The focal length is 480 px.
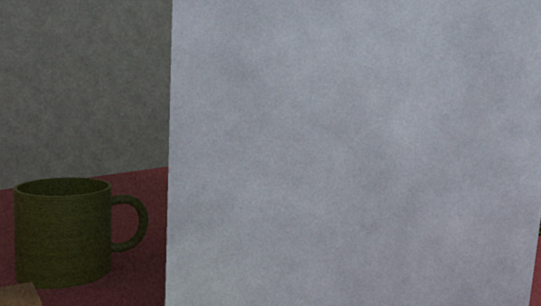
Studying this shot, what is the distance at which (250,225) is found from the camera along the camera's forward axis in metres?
0.34

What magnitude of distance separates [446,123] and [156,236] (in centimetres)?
41.0

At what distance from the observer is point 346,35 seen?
1.077 ft

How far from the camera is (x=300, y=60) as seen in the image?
325 mm

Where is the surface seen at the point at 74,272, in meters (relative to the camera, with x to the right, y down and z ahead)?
(-0.184, 0.113, 0.472)

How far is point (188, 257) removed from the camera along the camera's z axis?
1.087ft

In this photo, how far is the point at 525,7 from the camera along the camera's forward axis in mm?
351

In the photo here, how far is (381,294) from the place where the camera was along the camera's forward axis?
0.36 m

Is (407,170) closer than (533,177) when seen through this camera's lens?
Yes

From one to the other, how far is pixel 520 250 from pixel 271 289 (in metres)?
0.21

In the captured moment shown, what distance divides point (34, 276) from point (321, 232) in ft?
0.94

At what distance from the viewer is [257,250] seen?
34.0 cm

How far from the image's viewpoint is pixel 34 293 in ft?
1.19

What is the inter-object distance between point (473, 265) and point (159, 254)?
1.135ft

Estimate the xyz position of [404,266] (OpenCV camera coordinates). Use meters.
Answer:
(0.102, 0.087, 0.365)
